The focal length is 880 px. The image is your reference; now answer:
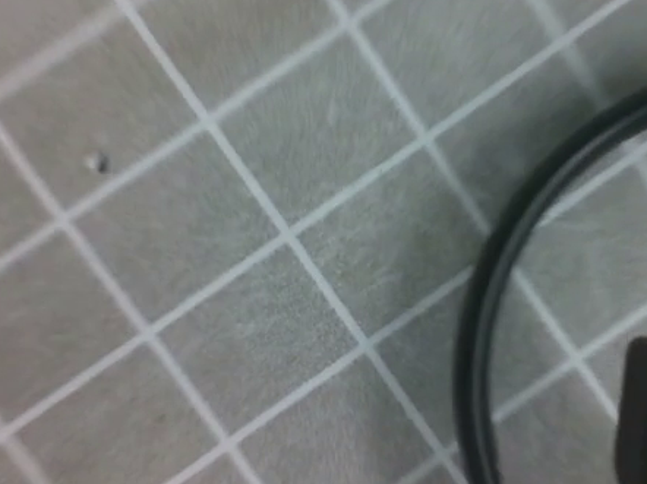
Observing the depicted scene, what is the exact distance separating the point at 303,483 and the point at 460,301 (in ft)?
0.227

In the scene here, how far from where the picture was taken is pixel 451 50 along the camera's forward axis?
255mm

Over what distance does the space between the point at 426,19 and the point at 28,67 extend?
0.374 ft

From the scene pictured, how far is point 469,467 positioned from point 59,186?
14.0 cm

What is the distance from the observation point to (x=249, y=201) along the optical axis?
0.258 m

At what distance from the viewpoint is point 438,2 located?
25.5cm

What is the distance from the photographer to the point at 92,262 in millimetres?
259

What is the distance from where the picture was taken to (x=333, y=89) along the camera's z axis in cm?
25.6

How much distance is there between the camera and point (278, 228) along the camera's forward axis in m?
0.258

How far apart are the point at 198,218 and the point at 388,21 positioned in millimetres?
79

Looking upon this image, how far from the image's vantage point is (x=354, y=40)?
0.838 feet

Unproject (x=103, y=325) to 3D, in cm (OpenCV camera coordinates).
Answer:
(-6.3, 2.4, 25.9)

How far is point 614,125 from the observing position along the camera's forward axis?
228 millimetres

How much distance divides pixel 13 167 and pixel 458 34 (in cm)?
13.3

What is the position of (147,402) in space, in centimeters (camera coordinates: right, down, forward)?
(-5.0, 4.6, 26.0)

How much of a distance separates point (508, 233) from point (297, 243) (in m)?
0.061

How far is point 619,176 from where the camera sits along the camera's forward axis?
254mm

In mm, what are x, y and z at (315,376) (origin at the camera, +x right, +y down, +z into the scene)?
(-2, 39, 258)
